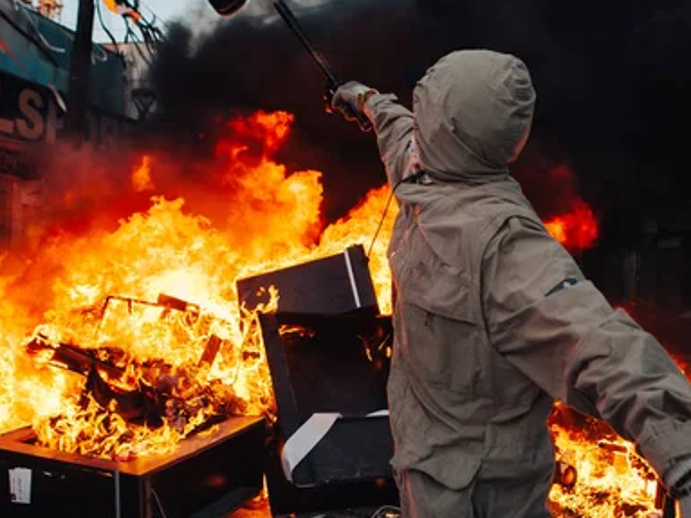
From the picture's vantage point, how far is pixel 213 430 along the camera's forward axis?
430 cm

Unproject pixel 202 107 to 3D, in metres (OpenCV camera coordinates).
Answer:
(-2.18, -2.33, 9.75)

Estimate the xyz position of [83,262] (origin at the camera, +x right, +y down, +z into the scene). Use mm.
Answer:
(-2735, 35, 6678)

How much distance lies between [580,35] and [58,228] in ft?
30.6

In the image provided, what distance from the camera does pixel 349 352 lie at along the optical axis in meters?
4.72

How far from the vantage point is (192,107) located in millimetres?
9987

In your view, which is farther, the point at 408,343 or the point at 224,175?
the point at 224,175

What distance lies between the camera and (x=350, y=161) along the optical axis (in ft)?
32.0

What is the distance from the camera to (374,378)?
4637 millimetres

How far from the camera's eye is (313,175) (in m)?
8.59

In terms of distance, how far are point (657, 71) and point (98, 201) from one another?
913 centimetres

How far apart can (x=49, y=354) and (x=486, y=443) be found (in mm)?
3577

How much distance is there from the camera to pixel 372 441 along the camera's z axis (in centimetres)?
425

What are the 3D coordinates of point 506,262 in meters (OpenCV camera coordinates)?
(0.42, 0.01, 1.66)

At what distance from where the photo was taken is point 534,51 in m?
10.2

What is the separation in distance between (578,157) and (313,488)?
343 inches

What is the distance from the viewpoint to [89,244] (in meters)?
6.91

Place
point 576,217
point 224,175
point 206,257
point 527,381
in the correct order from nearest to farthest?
point 527,381 < point 206,257 < point 224,175 < point 576,217

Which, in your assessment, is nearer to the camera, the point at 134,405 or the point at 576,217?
the point at 134,405

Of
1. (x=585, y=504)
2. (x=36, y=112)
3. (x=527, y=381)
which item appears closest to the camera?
(x=527, y=381)

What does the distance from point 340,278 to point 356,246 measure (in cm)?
29

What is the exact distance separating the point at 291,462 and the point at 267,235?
14.7ft
